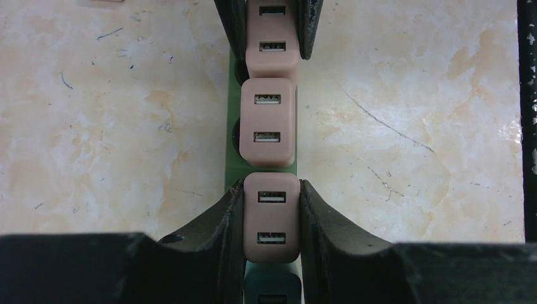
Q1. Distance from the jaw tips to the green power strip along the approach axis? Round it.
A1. 0.02 meters

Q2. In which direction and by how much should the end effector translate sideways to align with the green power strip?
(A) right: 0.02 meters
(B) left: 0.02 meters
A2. (B)

